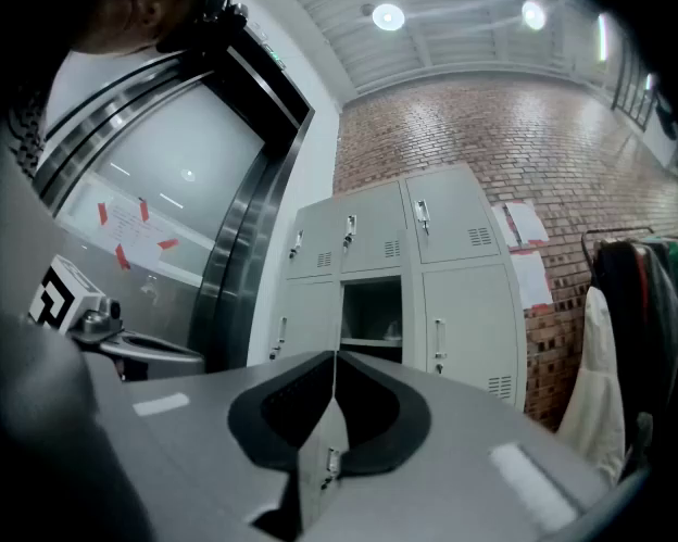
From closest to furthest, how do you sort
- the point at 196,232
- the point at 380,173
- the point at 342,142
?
the point at 196,232
the point at 380,173
the point at 342,142

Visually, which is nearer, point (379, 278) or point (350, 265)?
point (379, 278)

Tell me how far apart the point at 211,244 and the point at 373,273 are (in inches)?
29.32

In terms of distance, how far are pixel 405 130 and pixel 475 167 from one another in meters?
0.871

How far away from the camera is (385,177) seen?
3.920ft

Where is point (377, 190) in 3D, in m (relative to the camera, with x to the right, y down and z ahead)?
(0.171, -0.358, 0.677)

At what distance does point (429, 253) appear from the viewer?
1.585ft

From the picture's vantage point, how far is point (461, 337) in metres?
0.362

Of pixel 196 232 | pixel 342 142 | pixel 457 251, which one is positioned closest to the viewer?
pixel 457 251

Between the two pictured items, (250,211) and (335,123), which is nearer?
(250,211)

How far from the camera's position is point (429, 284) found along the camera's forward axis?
0.453 m

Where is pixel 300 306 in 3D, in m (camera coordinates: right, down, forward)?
(-0.157, 0.146, 0.650)

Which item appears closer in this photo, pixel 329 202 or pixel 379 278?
pixel 379 278

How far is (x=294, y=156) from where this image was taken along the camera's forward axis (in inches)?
36.77

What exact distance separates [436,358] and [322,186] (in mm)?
1364

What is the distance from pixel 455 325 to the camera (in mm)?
380

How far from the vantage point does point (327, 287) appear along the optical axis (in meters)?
0.622

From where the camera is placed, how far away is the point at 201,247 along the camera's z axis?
2.042 ft

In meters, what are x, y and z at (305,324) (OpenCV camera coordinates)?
(-0.127, 0.205, 0.608)

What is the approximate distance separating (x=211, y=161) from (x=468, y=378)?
1.397 metres

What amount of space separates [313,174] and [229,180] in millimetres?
643

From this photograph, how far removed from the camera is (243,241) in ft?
2.349

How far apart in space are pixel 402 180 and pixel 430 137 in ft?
3.660
